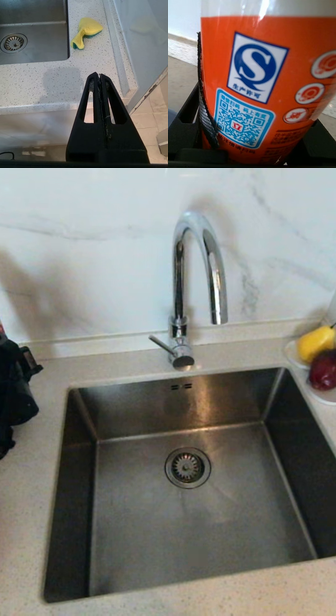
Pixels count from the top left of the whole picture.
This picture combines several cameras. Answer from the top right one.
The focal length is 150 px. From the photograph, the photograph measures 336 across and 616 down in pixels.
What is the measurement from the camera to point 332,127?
24.3 centimetres

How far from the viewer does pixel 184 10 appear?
24.7 cm

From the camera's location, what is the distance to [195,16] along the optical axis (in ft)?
0.831

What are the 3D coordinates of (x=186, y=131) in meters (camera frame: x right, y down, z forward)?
(-0.035, 0.026, 0.077)

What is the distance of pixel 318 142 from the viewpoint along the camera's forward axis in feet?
0.279

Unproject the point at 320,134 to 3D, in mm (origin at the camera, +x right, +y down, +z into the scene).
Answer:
(37, 28, 89)

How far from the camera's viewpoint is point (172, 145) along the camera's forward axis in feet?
0.225

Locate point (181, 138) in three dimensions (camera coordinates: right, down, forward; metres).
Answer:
(-0.036, 0.028, 0.073)

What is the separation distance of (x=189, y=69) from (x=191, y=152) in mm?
247

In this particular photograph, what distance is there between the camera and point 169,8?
256 mm

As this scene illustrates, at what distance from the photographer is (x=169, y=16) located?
0.266 meters

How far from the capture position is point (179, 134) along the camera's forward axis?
75 mm

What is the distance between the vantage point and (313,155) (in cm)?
7.8
